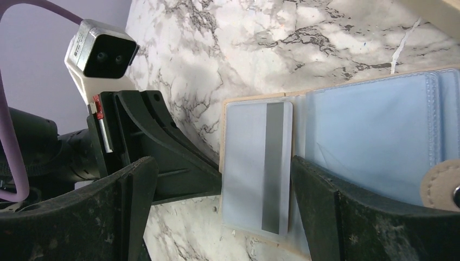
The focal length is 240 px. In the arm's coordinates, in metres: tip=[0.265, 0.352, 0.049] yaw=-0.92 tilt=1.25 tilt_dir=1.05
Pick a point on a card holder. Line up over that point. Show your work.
Card holder: pixel (379, 125)
Spot straight below the gripper: (254, 163)
Offset right in the image ≈ 0.082 m
Offset up in the image ≈ 0.013 m
Image right, in the arm's axes = (cos(yaw), sin(yaw)) = (cos(-0.92), sin(-0.92)) = (0.606, -0.796)
Image up, in the arm's axes = (-sin(yaw), cos(yaw)) = (0.796, 0.606)
Move = offset right × image right + offset up × image up = 0.082 × (0.606, -0.796) + 0.013 × (0.796, 0.606) = (0.060, -0.057) m
Goal = tip + move = (0.265, 0.352) + (0.060, -0.057) = (0.325, 0.295) m
Length of the move = √(0.060² + (-0.057)²) = 0.083 m
Lined up before the move (within 0.02 m)? 0.083 ≥ 0.02, so no
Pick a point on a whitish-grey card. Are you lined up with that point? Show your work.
Whitish-grey card: pixel (260, 168)
Spot straight below the gripper: (254, 163)
Offset right in the image ≈ 0.005 m
Offset up in the image ≈ -0.004 m
Image right, in the arm's axes = (cos(yaw), sin(yaw)) = (cos(-0.92), sin(-0.92)) = (0.606, -0.796)
Image up, in the arm's axes = (-sin(yaw), cos(yaw)) = (0.796, 0.606)
Move = offset right × image right + offset up × image up = 0.005 × (0.606, -0.796) + (-0.004) × (0.796, 0.606) = (0.000, -0.006) m
Goal = tip + move = (0.265, 0.352) + (0.000, -0.006) = (0.265, 0.346) m
Length of the move = √(0.000² + (-0.006)²) = 0.006 m
Lined up (within 0.02 m)? 0.006 < 0.02, so yes
